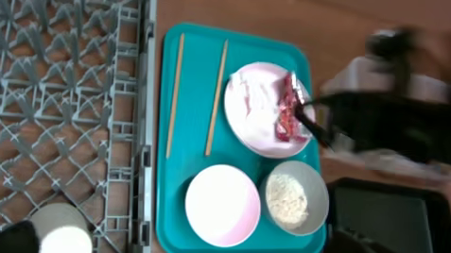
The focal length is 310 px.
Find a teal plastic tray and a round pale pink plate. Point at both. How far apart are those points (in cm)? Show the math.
Teal plastic tray: at (272, 244), depth: about 51.3 cm
Round pale pink plate: at (222, 195), depth: about 48.9 cm
Gap across the image: about 12.4 cm
Depth gap = 51.3 - 48.9 = 2.4 cm
Total distance = sqrt(gap across the image^2 + depth gap^2) = sqrt(12.4^2 + 2.4^2) = 12.6 cm
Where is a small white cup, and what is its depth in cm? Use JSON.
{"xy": [58, 221], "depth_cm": 34.1}
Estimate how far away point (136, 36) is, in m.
0.531
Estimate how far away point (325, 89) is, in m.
0.636
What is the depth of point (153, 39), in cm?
44.3
